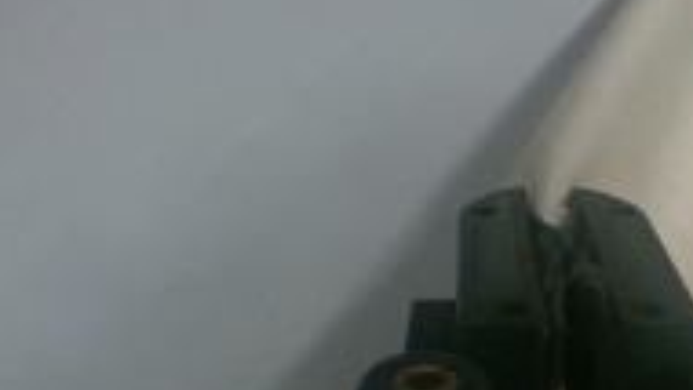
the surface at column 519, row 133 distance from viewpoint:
0.158 m
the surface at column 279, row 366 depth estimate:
0.141 m
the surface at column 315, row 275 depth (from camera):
0.148 m
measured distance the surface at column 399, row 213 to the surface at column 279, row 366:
0.036 m
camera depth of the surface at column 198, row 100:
0.173 m
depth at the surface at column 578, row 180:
0.140 m
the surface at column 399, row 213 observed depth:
0.152 m
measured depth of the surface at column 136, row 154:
0.168 m
